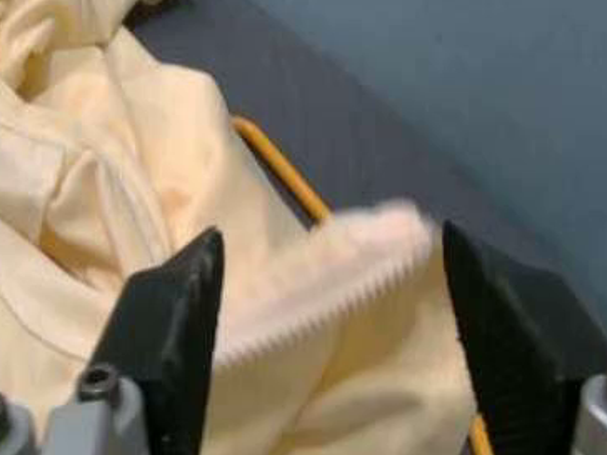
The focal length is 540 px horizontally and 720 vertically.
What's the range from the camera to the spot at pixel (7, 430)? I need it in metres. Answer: Maybe 0.080 metres.
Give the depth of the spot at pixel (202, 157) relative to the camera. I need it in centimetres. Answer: Looks like 34.5 centimetres.
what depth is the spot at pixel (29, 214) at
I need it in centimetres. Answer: Close to 25.2 centimetres.
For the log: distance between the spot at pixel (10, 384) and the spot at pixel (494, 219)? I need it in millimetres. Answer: Somewhere around 457 millimetres.
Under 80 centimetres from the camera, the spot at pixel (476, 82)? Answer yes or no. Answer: Yes
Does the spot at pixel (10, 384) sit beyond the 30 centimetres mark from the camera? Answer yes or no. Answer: No
